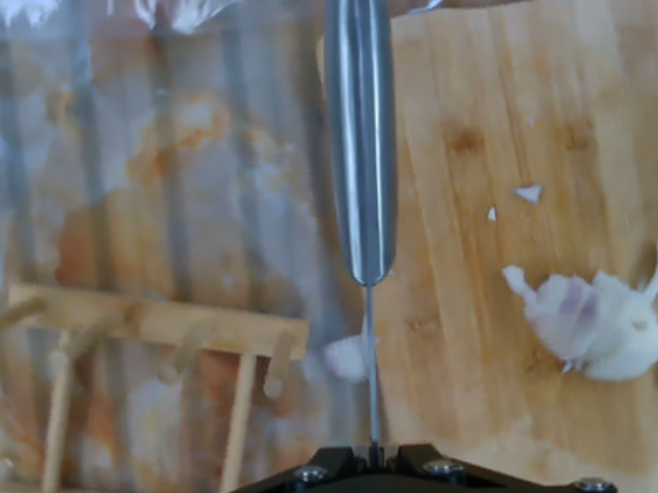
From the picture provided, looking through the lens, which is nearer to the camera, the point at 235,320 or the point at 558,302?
the point at 558,302

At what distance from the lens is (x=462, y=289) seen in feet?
1.327

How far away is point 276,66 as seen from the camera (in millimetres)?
412

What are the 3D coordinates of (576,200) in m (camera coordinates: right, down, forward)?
(0.135, -0.025, 0.401)

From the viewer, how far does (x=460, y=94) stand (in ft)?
1.300

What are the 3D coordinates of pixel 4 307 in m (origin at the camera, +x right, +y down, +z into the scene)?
(-0.177, 0.034, 0.423)

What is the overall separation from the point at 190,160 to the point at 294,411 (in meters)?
0.153

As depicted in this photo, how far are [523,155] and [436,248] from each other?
0.069m

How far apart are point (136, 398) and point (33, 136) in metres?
0.153

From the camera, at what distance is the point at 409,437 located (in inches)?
16.20

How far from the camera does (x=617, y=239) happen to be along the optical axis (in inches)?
15.85

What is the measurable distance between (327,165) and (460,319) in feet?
0.371

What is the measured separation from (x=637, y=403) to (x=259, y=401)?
21.5cm

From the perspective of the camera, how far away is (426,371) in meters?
0.409

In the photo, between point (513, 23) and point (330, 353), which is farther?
point (330, 353)

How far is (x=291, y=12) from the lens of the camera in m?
0.404

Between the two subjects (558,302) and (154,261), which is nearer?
(558,302)

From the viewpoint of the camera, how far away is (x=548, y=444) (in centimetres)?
41.2

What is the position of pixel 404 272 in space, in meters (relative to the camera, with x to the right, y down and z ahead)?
(0.041, 0.014, 0.404)

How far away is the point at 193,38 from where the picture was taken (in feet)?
1.349

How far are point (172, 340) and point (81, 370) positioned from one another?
5.7 cm
